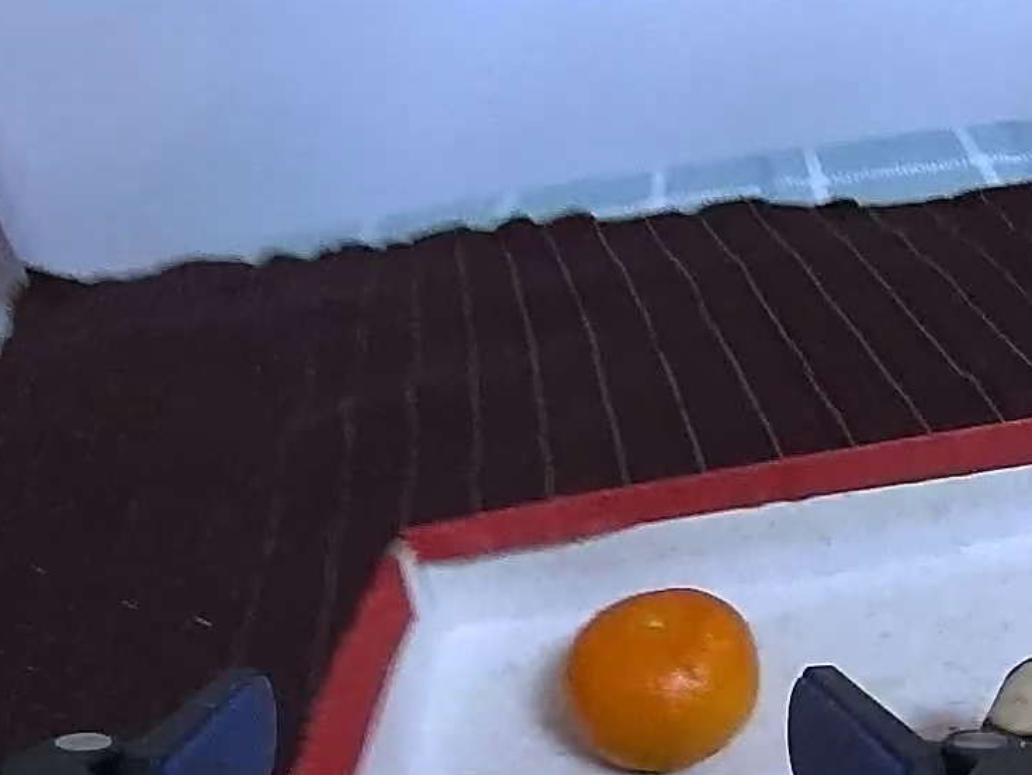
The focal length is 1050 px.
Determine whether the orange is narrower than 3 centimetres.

no

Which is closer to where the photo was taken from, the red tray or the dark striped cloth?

the red tray

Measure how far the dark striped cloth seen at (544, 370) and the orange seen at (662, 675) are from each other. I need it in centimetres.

around 21.1 centimetres

